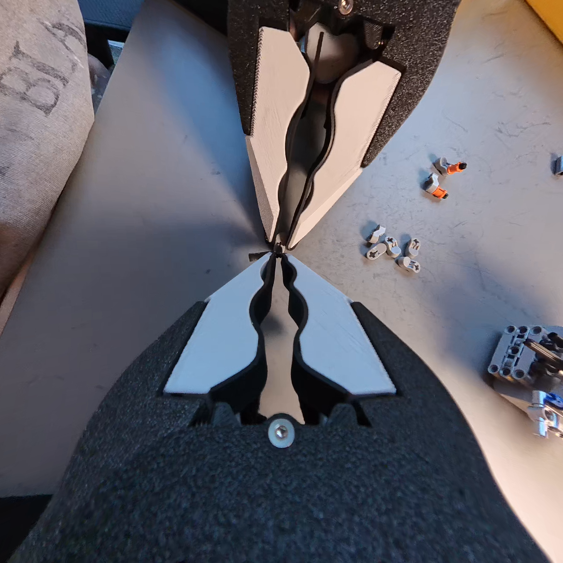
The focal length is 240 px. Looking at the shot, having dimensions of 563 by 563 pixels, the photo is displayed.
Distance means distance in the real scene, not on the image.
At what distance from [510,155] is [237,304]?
10.69 inches

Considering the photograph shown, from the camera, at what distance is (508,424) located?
0.550ft

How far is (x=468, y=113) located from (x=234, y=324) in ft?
0.895

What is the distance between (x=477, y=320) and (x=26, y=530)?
0.292 meters

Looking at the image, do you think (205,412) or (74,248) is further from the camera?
(74,248)

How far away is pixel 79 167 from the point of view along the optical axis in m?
0.159

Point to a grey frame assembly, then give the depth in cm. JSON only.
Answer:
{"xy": [524, 356], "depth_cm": 15.2}

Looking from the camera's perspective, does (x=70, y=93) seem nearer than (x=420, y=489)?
No

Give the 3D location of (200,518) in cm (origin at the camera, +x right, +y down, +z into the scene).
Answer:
(-1.4, 4.1, 4.1)

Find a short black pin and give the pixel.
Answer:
[278, 248]

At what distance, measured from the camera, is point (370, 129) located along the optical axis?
0.117 m

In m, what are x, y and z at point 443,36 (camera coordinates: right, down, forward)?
(0.068, -0.102, 0.099)

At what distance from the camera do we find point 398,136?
19.5 cm

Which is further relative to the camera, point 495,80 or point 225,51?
point 495,80

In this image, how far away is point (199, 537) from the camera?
0.127 ft

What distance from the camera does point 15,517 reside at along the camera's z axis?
117 millimetres

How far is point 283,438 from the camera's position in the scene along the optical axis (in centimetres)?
5.4

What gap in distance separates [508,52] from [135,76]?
1.095ft

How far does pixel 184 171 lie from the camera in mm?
167
